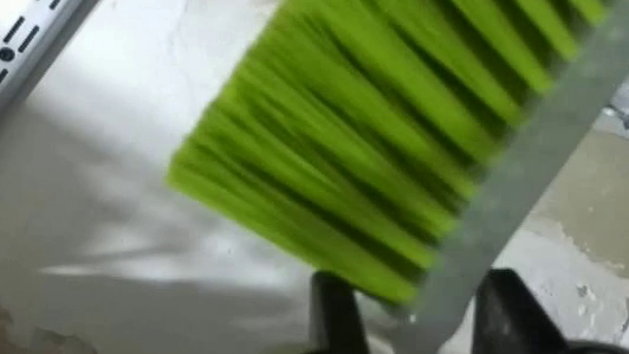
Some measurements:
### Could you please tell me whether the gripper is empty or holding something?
The gripper is holding something.

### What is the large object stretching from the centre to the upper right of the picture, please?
A green-bristled brush

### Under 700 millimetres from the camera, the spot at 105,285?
Yes

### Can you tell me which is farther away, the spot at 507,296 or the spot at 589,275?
The spot at 589,275

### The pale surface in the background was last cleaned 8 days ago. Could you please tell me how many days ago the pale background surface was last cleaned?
The pale background surface was last cleaned 8 days ago.

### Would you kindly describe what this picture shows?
A gripper with dark fingers holds a brush with bright green bristles and a grey back in front of a pale, worn surface, with part of a slotted strip at the top left.

